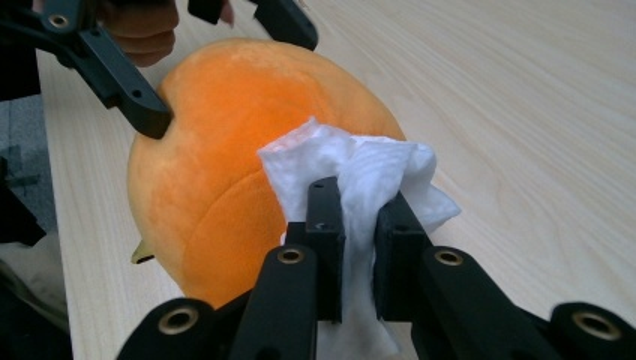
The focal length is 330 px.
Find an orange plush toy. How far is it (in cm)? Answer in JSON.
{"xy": [243, 92], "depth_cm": 12.4}
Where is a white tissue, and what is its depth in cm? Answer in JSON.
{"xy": [380, 167], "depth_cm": 8.9}
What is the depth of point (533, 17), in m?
0.307
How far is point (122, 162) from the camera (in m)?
0.234
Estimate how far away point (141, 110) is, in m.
0.115
